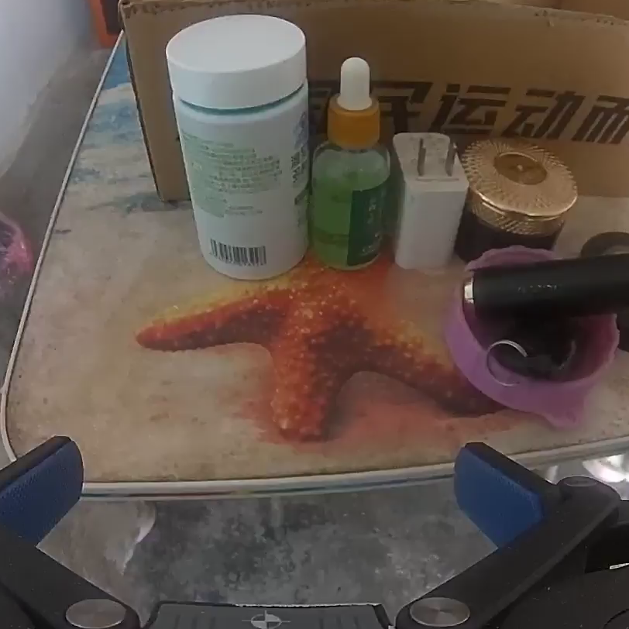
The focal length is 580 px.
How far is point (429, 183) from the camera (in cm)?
22.6
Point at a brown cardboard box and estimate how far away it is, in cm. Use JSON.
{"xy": [488, 24], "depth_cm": 20.9}
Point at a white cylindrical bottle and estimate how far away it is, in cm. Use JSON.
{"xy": [234, 69], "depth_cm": 17.9}
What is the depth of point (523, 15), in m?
0.203
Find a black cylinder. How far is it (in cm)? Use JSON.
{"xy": [552, 290], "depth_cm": 19.7}
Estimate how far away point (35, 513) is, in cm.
10.5
